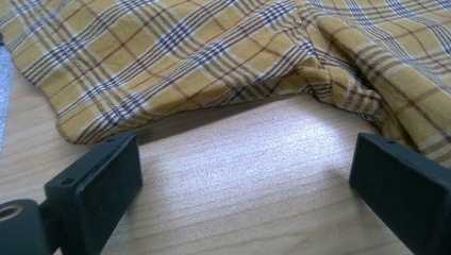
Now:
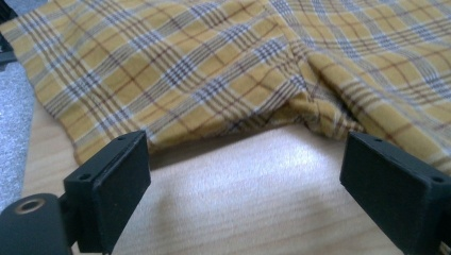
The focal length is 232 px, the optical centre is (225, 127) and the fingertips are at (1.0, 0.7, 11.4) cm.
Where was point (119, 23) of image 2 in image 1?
out of view
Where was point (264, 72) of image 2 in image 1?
[269, 37]
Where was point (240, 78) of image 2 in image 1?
[243, 42]
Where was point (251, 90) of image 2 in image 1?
[255, 56]
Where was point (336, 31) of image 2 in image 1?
out of view
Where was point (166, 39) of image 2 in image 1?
[160, 1]
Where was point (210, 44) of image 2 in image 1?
[209, 7]
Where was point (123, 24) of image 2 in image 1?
out of view
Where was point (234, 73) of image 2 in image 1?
[236, 37]
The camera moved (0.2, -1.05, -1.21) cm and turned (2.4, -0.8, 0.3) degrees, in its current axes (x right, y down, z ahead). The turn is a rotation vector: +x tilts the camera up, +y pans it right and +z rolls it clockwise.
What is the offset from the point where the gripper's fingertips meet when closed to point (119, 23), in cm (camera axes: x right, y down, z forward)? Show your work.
In image 1: out of view, so can't triangulate
Estimated depth: about 15.2 cm
Right of the camera = (x - centre x) * depth / focal length = (119 - 225) * 15.2 / 232 = -6.9 cm
Down from the camera = (y - centre y) * depth / focal length = (23 - 127) * 15.2 / 232 = -6.8 cm
From the fingertips = (right, down, depth) - fingertips = (-6.9, -6.8, 15.2) - (1.0, 0.7, 11.4) = (-7.9, -7.5, 3.8) cm
Between the fingers? no
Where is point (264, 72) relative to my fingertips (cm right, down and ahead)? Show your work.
In image 1: (269, 37)
Lens distortion: small
Corrected for the turn = (269, 37) rotated by (-2.4, 0.8, -0.3) degrees = (271, 48)
Disparity in y = 48 - 72 = -24 px
Pixels from centre = 48 - 127 = -79 px
Depth = (focal length * move down - pixels from centre * move ahead) / disparity = (232 * (-1.05) - (-79) * (-1.21)) / (-24) = (-243.6 - 95.59) / (-24) = -339.19 / (-24) = 14.1 cm
Right of the camera = (x - centre x) * depth / focal length = (264 - 225) * 14.1 / 232 = 2.4 cm
Down from the camera = (y - centre y) * depth / focal length = (72 - 127) * 14.1 / 232 = -3.3 cm
From the fingertips = (right, down, depth) - fingertips = (2.4, -3.3, 14.1) - (1.0, 0.7, 11.4) = (1.4, -4.0, 2.7) cm
Between the fingers? no
